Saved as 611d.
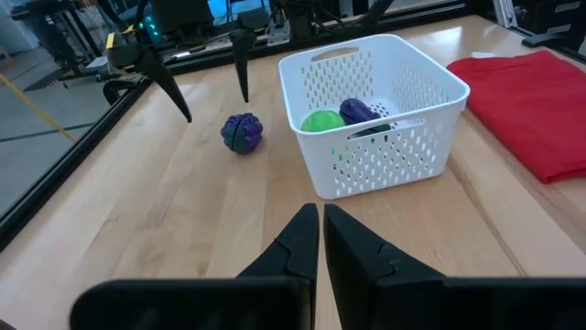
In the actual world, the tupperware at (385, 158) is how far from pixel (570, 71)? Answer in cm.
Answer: 28.3
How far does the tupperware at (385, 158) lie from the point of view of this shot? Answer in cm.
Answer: 25.3
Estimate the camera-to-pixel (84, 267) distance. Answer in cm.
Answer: 28.3
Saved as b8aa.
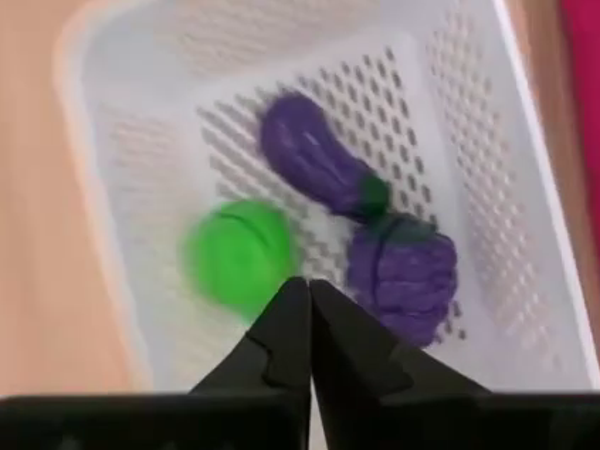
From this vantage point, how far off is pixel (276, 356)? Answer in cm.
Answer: 6.8
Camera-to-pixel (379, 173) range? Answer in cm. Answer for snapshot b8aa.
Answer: 20.9
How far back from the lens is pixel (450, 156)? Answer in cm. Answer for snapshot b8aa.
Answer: 20.1
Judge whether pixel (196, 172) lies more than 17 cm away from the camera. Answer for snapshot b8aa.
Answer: yes
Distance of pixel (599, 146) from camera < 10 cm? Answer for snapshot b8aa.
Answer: no
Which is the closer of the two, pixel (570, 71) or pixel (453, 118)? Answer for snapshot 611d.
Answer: pixel (453, 118)
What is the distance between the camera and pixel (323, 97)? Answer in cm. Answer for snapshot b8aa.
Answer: 20.8
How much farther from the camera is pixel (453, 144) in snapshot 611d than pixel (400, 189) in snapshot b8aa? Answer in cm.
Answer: 10.2
